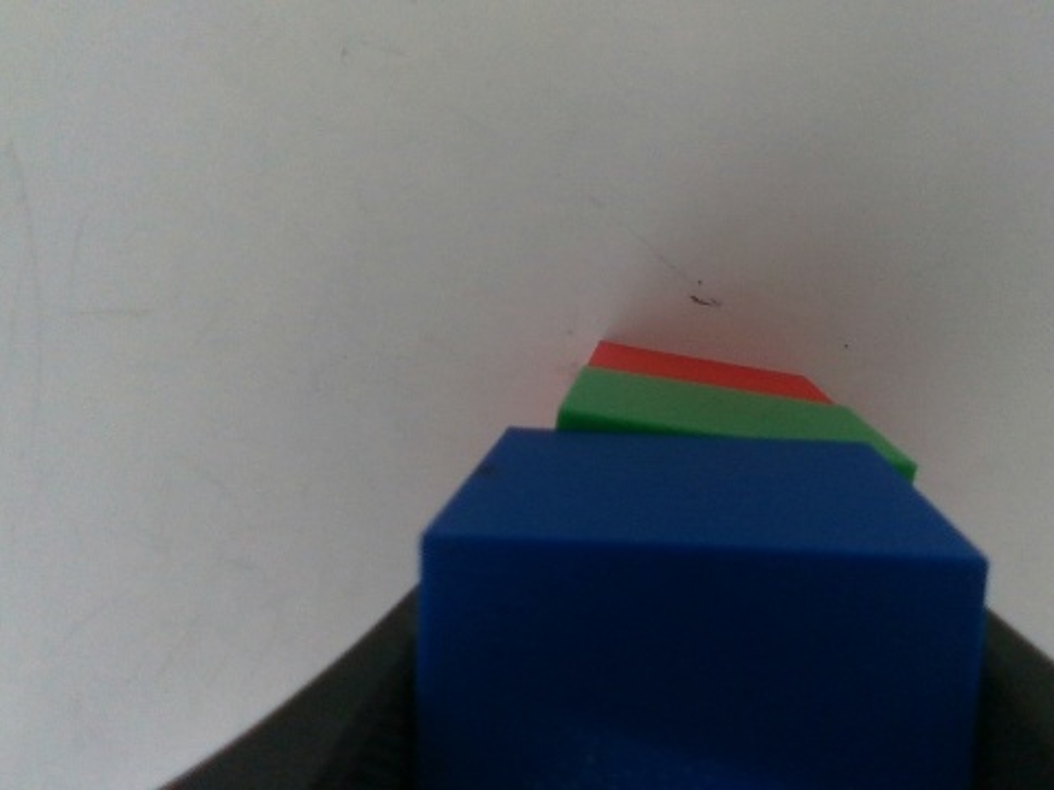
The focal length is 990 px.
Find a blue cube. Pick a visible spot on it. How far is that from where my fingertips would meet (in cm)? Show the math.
Where the fingertips would meet: pixel (674, 667), depth ≈ 11.9 cm
Blue cube: pixel (705, 593), depth ≈ 8.8 cm
Forward = object depth - fingertip depth = 8.8 - 11.9 = -3.1 cm
Right of the fingertips ≈ 0.1 cm
Down from the fingertips ≈ -1.5 cm
Total distance = √(forward² + right² + down²) = √((-3.1)² + 0.1² + (-1.5)²) = 3.4 cm
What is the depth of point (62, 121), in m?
0.226
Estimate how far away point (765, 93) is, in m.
0.222
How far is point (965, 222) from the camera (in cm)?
22.6
